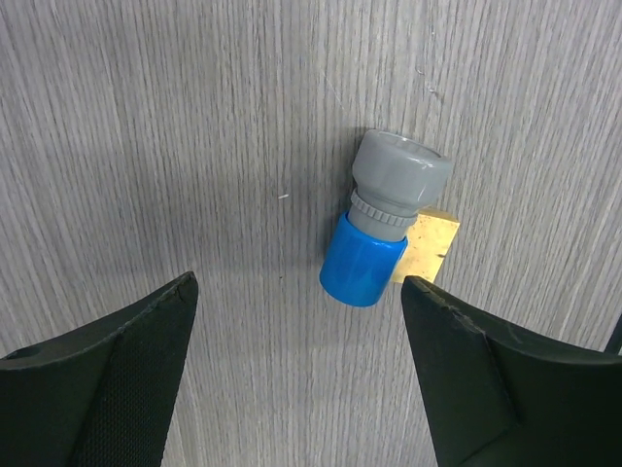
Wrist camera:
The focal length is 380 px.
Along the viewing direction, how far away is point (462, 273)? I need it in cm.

About 17.9 centimetres from the camera.

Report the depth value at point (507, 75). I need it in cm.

Maybe 14.3 centimetres.

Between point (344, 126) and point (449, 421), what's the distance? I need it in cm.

It comes to 10.6 centimetres.

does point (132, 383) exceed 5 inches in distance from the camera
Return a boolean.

false

